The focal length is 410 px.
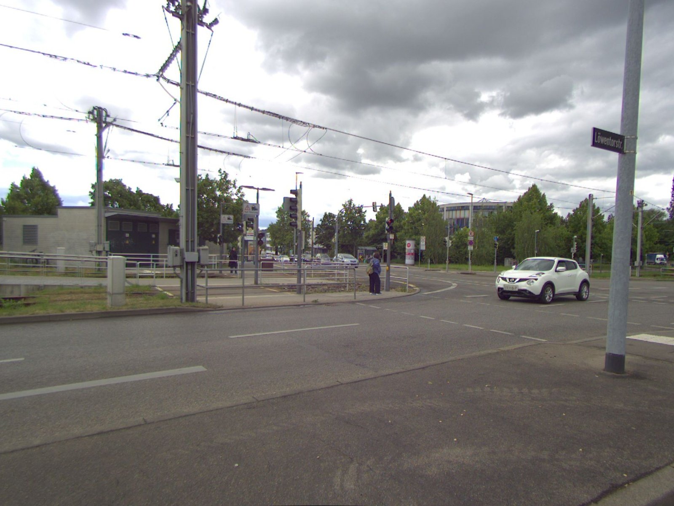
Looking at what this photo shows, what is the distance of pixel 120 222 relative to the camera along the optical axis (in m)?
27.6

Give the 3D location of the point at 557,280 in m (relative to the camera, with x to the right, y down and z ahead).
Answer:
(7.78, 0.92, 14.99)

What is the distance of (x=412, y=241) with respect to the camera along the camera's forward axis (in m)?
66.2

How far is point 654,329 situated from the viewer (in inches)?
340

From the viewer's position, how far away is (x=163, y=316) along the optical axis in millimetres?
8874

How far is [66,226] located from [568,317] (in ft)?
94.4

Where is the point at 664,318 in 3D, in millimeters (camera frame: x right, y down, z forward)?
(7970, 1536, 10461)

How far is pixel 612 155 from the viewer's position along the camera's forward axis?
16.9 ft

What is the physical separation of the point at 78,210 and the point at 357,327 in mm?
25329

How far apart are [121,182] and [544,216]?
60849 millimetres

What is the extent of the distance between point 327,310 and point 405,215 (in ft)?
222

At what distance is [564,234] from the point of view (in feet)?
230

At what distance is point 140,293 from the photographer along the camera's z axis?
12.6 metres

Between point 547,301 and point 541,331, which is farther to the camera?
point 547,301

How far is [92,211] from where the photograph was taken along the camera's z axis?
26201 mm

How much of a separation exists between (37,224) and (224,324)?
26.4 metres

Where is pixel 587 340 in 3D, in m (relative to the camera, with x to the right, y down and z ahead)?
(4.33, 1.47, 7.38)

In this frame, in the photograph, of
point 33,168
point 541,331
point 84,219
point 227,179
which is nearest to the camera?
point 541,331

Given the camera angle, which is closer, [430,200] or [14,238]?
[14,238]

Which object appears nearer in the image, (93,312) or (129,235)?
(93,312)

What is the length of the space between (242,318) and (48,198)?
41.1 meters

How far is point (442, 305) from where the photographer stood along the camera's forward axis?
39.4ft

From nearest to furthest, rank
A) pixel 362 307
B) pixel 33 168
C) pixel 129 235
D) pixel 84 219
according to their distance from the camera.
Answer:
pixel 362 307, pixel 84 219, pixel 129 235, pixel 33 168
